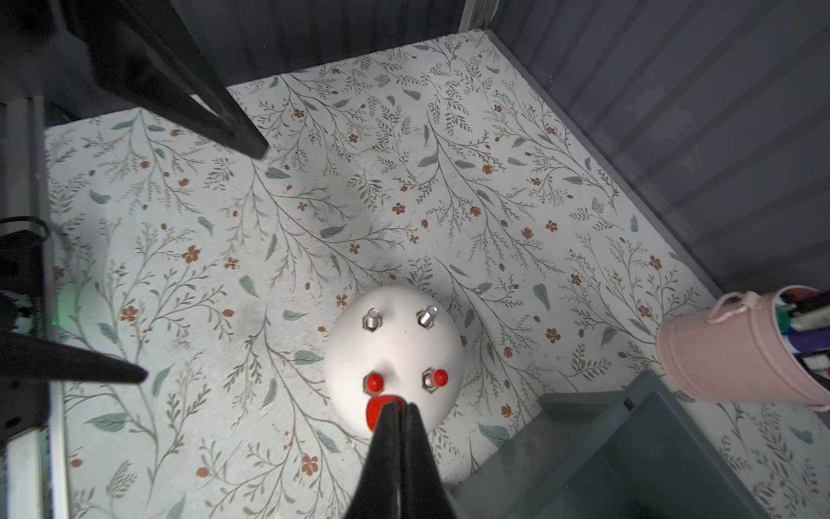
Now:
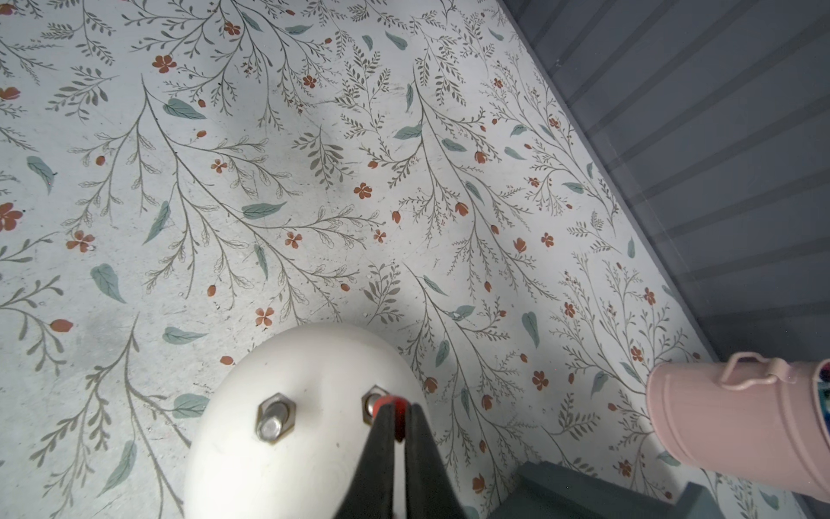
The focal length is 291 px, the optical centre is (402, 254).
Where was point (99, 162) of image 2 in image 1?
[234, 215]
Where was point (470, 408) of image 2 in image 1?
[494, 357]
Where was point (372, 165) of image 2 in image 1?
[403, 189]
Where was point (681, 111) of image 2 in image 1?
[658, 102]
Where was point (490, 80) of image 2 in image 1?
[491, 107]
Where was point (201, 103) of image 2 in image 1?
[286, 167]
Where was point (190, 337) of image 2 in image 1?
[298, 315]
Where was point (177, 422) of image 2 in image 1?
[297, 367]
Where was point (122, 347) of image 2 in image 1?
[261, 323]
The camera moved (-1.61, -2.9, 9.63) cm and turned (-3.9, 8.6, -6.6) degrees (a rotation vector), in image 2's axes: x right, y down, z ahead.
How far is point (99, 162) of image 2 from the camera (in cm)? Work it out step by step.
Match in image 1: (234, 215)
Lens distortion: small
Without the rotation = (234, 215) rotated by (3.9, -8.6, 6.6) degrees = (174, 165)
Parallax in x = 174 - 99 = 75 px
Pixels from centre = 174 - 402 = -228 px
Depth = (focal length × move right - pixels from centre × move ahead) / parallax = (291 × (-1.61) - (-228) × 9.63) / 75 = (-468.51 - (-2195.64)) / 75 = 1727.13 / 75 = 23.0 cm
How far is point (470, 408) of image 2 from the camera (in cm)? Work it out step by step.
Match in image 1: (494, 357)
Lens distortion: small, but non-square pixels can throw off triangulation
Depth by eye ≈ 24.6 cm
